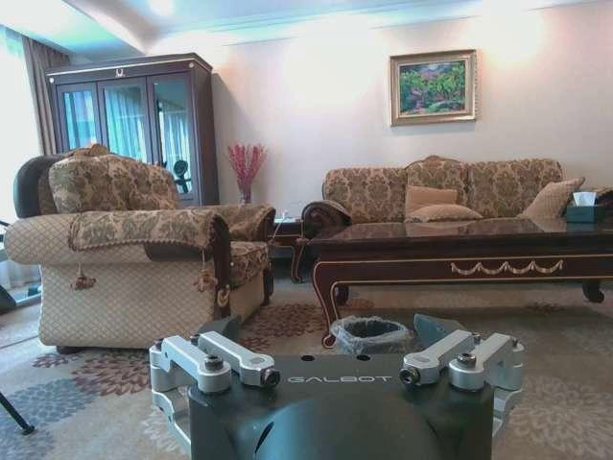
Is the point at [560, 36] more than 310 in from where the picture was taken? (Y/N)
N
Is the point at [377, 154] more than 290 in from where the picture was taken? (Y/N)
N
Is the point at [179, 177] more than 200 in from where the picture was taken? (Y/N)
N
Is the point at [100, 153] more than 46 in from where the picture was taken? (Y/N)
Y
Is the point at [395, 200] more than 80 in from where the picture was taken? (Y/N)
Y
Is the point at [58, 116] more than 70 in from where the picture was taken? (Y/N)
Y
